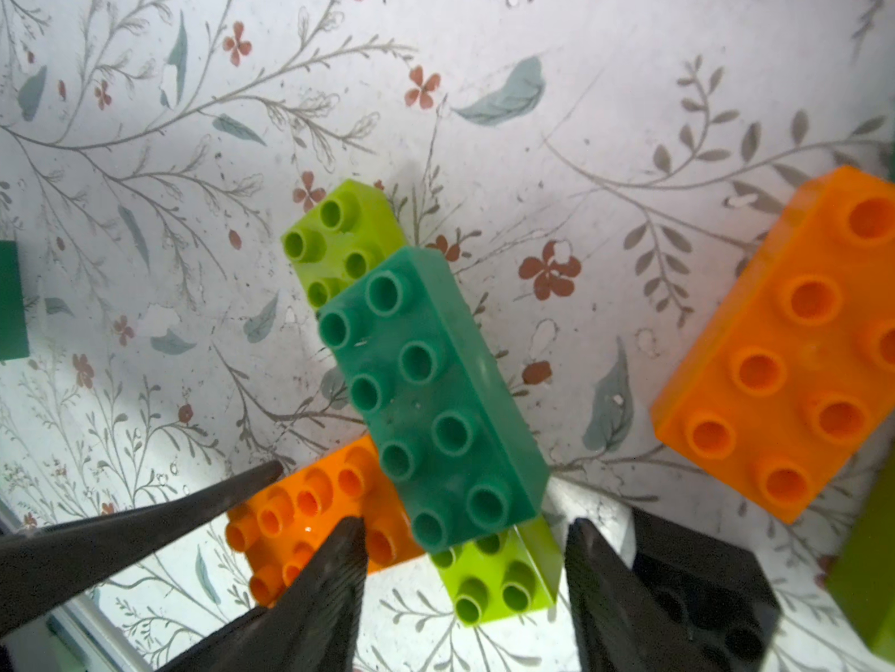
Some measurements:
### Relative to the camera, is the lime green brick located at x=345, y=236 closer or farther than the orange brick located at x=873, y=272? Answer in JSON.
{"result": "farther"}

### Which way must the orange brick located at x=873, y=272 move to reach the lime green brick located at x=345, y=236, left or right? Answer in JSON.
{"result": "left"}

